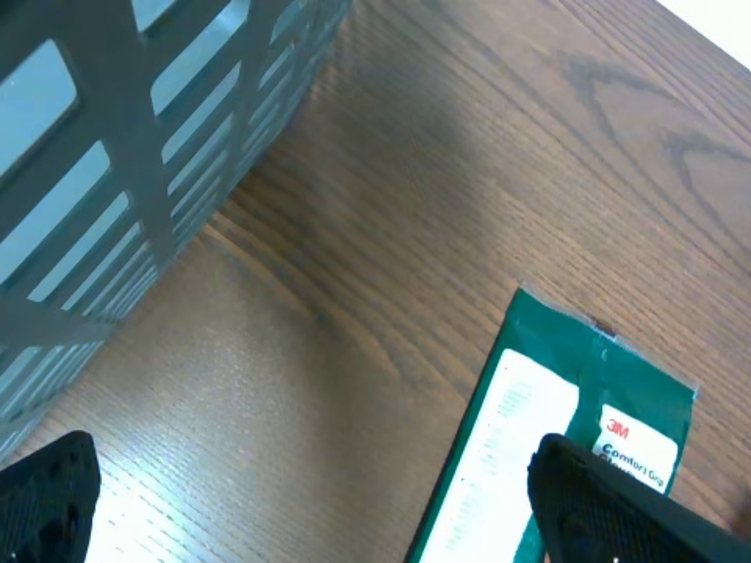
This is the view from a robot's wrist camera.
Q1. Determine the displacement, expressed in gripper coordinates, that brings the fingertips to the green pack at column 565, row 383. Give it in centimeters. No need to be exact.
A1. 15 to the right, 12 down, 17 forward

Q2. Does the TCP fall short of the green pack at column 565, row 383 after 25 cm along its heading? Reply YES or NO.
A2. NO

